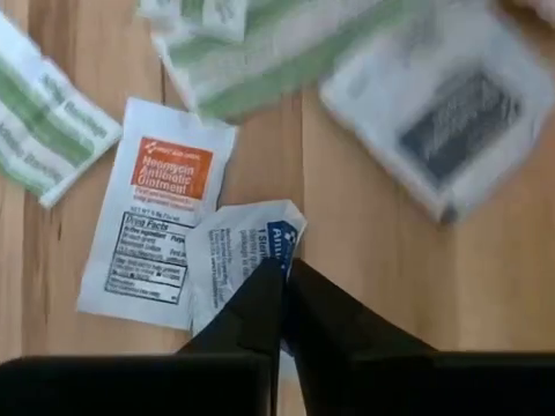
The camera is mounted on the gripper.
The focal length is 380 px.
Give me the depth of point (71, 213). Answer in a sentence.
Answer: From the viewpoint of this photo, point (71, 213) is 10.9 cm away.
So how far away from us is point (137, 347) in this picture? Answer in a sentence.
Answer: The estimated depth of point (137, 347) from the camera is 10.9 cm.
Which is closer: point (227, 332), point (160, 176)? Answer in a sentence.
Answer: Of point (227, 332) and point (160, 176), the camera is closer to point (227, 332).
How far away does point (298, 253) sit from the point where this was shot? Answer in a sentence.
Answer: Point (298, 253) appears at a camera distance of 11.1 cm.
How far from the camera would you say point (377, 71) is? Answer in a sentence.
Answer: The z-distance from the camera to point (377, 71) is 11.0 cm.
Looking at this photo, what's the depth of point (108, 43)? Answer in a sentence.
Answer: From the lens, point (108, 43) is about 11.1 cm away.
